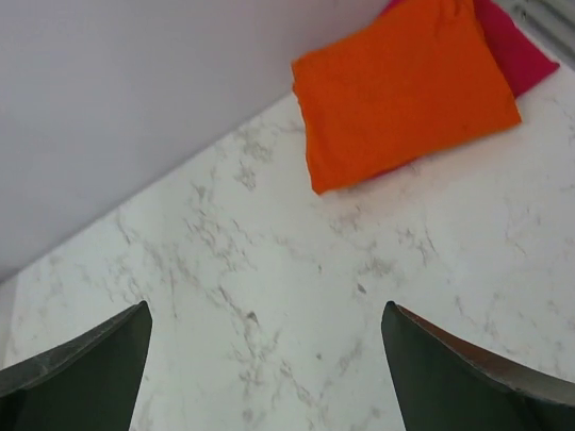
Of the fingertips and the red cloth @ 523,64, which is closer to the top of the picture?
The red cloth @ 523,64
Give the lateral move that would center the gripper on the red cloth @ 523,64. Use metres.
Right: 0.259 metres
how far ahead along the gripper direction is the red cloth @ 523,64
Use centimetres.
33.2 centimetres
